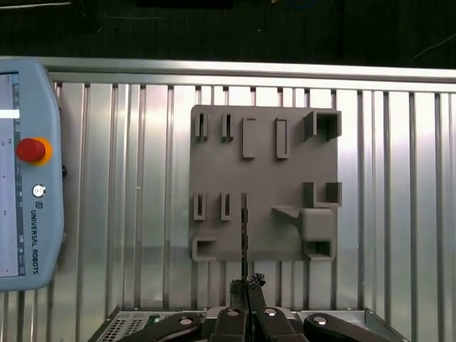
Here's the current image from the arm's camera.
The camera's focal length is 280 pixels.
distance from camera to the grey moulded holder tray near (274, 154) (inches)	16
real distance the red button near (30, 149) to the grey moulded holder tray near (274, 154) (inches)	12
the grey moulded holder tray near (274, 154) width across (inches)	8
